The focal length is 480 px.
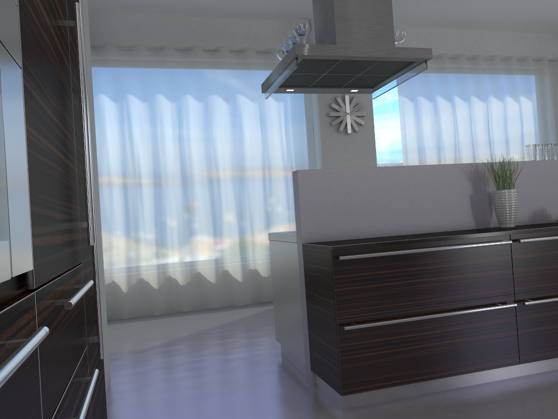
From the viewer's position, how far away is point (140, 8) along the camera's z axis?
216 inches

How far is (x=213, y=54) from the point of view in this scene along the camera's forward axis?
5837 mm

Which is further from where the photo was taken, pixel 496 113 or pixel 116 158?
pixel 496 113

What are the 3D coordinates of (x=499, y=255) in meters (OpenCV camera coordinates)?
(1.25, 0.26, 2.74)

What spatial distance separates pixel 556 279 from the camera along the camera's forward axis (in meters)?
2.85

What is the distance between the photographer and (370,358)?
2.51 meters

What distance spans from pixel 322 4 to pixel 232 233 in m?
3.12

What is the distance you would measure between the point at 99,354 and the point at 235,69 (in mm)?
4658

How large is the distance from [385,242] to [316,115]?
12.6 feet

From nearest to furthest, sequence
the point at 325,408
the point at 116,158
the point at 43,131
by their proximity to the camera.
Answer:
the point at 43,131 < the point at 325,408 < the point at 116,158

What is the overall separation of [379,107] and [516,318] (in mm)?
4342

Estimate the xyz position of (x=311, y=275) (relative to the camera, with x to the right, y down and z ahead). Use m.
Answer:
(0.19, 0.38, 2.80)

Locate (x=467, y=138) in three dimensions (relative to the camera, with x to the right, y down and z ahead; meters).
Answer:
(2.62, -0.99, 6.70)

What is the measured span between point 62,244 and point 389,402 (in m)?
1.93

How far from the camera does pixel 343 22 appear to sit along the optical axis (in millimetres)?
3123

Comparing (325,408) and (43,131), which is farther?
(325,408)

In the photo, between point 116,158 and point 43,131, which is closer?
point 43,131

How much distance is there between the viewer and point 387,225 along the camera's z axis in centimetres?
308

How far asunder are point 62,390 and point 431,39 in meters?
6.73

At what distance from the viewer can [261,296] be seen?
230 inches

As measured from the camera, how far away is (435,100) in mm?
6619

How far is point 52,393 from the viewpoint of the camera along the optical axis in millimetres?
1103

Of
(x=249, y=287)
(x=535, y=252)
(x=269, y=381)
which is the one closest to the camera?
(x=535, y=252)
